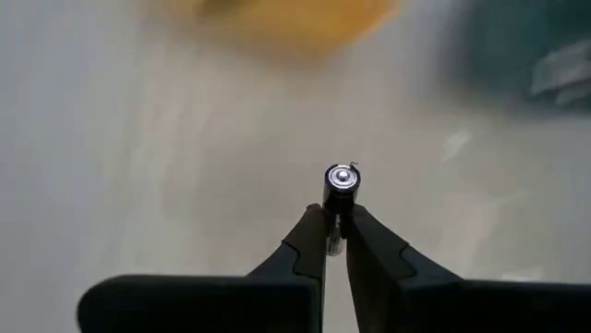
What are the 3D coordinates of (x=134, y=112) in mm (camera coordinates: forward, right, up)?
(184, -101, 35)

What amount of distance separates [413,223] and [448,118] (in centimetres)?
8.8

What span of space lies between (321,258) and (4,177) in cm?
20.0

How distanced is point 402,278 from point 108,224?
0.19 m

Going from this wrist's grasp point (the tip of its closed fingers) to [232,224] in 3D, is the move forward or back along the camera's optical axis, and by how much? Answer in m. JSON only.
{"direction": "forward", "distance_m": 0.091}

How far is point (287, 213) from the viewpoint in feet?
0.69

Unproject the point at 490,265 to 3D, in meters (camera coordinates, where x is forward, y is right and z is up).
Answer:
(0.254, 0.165, -0.082)

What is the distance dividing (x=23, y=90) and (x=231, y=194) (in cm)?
13.2

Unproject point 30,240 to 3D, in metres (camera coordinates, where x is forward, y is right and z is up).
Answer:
(0.173, -0.157, -0.042)

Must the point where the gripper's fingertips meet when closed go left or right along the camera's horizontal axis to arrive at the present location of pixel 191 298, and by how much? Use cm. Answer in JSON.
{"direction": "left", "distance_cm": 2.3}

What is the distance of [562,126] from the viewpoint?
0.873ft

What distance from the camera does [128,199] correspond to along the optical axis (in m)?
0.18

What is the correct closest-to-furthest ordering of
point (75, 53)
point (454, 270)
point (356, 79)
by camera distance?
point (75, 53), point (356, 79), point (454, 270)

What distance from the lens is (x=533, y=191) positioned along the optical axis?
26.2 cm

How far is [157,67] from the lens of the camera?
186 millimetres

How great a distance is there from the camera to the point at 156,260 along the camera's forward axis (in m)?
0.19

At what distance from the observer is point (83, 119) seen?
17.7 cm

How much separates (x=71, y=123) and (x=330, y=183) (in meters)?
0.17

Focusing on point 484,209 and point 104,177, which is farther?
point 484,209

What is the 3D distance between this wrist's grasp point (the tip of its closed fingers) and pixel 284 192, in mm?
101

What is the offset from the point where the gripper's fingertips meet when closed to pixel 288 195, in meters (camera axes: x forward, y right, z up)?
(0.100, -0.017, 0.001)

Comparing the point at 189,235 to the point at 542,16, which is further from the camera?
the point at 542,16

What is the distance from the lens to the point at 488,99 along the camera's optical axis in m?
0.24

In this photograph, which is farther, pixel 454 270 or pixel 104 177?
pixel 454 270

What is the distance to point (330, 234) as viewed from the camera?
0.10 metres

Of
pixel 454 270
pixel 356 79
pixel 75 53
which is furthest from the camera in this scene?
pixel 454 270

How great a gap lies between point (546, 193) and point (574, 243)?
60mm
